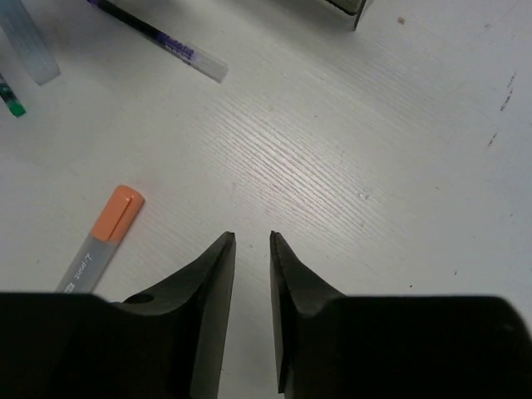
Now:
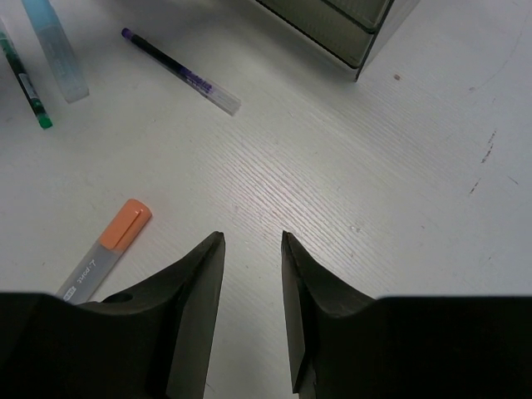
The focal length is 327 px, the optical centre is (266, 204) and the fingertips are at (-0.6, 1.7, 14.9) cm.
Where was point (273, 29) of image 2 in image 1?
out of view
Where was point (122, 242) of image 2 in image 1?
[116, 232]
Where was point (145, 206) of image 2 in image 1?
[136, 191]
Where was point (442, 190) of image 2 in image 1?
[457, 146]
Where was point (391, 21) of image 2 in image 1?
out of view
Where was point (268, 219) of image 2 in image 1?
[269, 193]
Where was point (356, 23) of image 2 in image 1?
out of view
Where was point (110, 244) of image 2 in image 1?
[103, 236]
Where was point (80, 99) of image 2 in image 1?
[51, 79]
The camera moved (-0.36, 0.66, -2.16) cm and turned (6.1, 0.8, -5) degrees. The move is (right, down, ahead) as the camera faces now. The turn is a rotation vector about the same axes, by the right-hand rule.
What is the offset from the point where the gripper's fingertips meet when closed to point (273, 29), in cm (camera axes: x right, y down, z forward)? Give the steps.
Same point in image 1: out of view, so can't triangulate
Depth ≈ 32.9 cm
Right of the camera ≈ 0.8 cm
Down from the camera ≈ -17.8 cm
From the fingertips = (right, down, depth) - fingertips = (0.8, -17.8, 32.9) - (-0.6, 1.7, 14.9) = (1.4, -19.5, 18.0) cm
Between the fingers? no
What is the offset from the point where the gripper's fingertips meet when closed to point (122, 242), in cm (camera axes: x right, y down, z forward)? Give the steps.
Same point in image 1: (116, 232)
Lens distortion: small
Without the rotation = (116, 232) rotated by (-6.1, -0.8, 5) degrees = (105, 254)
Parallax in x = 105 - 122 = -17 px
Pixels from centre = 105 - 266 = -161 px
Depth = (focal length · move right - pixels from centre · move ahead) / parallax = (327 · (-0.36) - (-161) · (-2.16)) / (-17) = (-117.72 - 347.76) / (-17) = -465.48 / (-17) = 27.4 cm
Right of the camera = (x - centre x) · depth / focal length = (122 - 266) · 27.4 / 327 = -12.1 cm
Down from the camera = (y - centre y) · depth / focal length = (242 - 204) · 27.4 / 327 = 3.2 cm
From the fingertips = (right, down, depth) - fingertips = (-12.1, 3.2, 27.4) - (-0.6, 1.7, 14.9) = (-11.5, 1.5, 12.5) cm
Between the fingers? no
